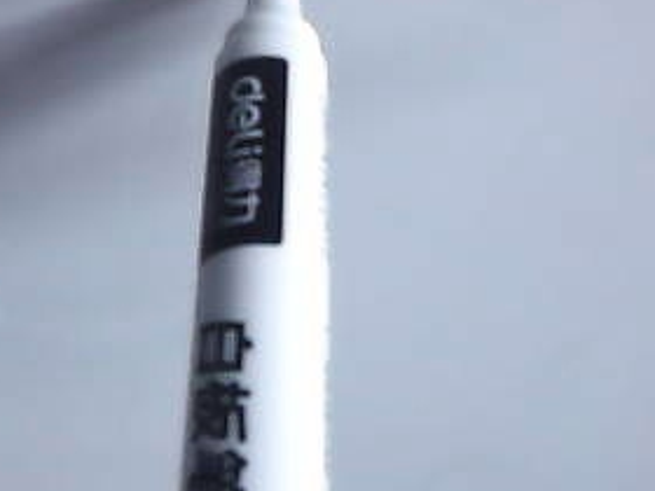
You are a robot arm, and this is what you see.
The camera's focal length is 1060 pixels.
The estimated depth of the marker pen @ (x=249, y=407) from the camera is 3.9 inches.
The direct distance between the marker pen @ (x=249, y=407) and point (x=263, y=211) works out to 0.9 inches.
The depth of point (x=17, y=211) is 8.1 inches.
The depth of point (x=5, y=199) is 8.0 inches.
